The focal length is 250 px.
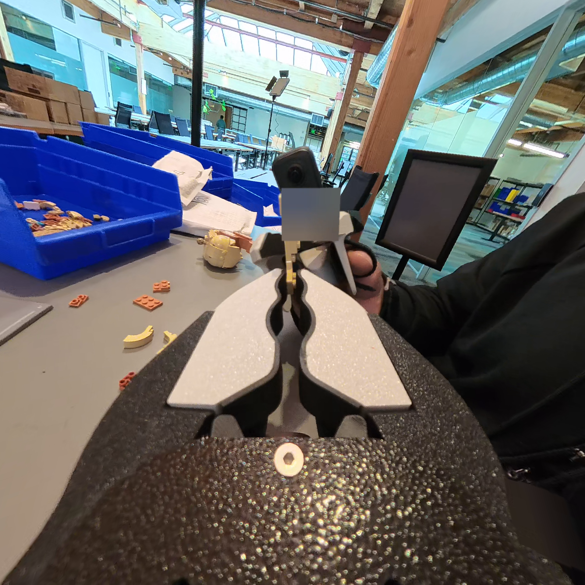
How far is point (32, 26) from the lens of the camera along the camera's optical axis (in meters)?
4.485

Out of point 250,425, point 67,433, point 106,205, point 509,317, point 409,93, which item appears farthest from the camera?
point 409,93

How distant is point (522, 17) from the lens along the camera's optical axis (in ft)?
7.546

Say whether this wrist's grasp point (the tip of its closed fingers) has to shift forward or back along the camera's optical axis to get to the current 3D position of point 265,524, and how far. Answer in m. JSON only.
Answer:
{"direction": "back", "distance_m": 0.102}

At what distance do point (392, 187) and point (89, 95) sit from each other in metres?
4.016

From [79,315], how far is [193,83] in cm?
145.6

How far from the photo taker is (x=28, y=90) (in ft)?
5.850

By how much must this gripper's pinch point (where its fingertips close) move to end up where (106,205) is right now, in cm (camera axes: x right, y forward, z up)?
(-31.9, 27.9, 13.9)

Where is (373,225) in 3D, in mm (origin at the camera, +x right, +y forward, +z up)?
(1326, 4023, 1091)

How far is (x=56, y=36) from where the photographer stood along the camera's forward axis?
4744 mm

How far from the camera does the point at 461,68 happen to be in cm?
317.5

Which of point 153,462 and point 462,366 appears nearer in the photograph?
point 153,462

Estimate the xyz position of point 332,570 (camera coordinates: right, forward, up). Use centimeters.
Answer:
(0.6, 3.7, -4.2)

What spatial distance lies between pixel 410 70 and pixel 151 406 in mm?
1791

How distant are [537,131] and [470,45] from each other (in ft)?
8.691

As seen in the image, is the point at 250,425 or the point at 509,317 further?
the point at 509,317

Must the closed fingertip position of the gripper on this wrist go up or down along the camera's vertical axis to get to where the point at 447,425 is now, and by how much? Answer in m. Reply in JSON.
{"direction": "down", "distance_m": 0.043}

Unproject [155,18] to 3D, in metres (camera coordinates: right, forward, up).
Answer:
(-2.773, 4.958, 5.530)

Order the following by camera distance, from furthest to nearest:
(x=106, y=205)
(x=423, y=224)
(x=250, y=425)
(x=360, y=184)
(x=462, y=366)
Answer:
(x=360, y=184), (x=423, y=224), (x=106, y=205), (x=462, y=366), (x=250, y=425)

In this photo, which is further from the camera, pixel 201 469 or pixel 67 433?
pixel 67 433

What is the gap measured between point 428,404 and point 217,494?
0.174ft

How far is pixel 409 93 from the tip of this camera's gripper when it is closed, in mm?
1686

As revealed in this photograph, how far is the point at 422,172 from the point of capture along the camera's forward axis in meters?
0.752

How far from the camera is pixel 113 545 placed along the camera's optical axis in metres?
0.039

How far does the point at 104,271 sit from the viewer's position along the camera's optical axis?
0.969 ft

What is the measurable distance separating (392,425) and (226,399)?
0.042m

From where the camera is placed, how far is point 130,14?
493.3 cm
